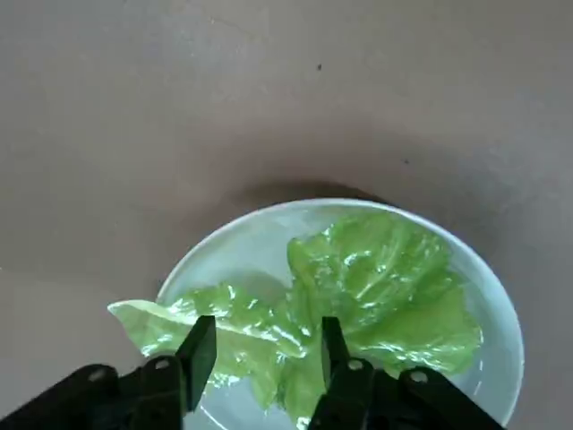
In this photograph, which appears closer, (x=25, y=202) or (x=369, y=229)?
(x=369, y=229)

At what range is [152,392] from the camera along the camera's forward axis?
87mm

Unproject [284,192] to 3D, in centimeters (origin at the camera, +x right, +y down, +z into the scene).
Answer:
(-0.2, -1.3, 16.7)

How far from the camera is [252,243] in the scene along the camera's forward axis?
16.5 cm

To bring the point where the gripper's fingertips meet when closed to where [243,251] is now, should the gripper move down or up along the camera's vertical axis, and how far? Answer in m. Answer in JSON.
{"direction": "up", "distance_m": 0.036}

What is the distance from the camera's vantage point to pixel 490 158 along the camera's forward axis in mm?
156

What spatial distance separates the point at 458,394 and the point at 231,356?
0.359ft

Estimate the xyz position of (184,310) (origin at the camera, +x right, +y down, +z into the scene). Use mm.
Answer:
(-49, 43, 164)

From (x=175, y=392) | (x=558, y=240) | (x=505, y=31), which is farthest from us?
(x=558, y=240)

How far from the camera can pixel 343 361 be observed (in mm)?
110

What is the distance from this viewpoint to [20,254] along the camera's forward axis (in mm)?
187

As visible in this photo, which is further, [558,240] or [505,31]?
[558,240]

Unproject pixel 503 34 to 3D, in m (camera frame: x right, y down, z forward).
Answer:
(0.088, -0.076, 0.141)

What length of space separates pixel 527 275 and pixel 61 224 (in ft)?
0.79

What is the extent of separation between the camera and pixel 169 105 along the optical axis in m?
0.16

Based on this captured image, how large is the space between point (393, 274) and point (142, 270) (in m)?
0.13

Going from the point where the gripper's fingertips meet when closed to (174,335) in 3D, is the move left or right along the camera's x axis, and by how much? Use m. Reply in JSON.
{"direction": "left", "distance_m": 0.046}

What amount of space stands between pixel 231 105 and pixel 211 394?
0.16 meters

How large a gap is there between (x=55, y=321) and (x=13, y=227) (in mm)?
58

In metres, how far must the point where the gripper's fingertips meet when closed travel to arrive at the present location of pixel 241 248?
0.04

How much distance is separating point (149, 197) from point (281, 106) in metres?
0.08

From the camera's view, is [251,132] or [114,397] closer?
[114,397]

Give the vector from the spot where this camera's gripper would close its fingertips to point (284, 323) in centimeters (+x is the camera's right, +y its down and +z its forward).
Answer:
(0.6, -0.1, 0.9)

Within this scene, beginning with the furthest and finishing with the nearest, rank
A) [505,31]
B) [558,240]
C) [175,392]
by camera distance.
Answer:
1. [558,240]
2. [505,31]
3. [175,392]

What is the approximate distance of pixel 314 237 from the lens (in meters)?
0.16

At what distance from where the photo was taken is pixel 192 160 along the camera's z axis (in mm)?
165

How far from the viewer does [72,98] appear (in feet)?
0.53
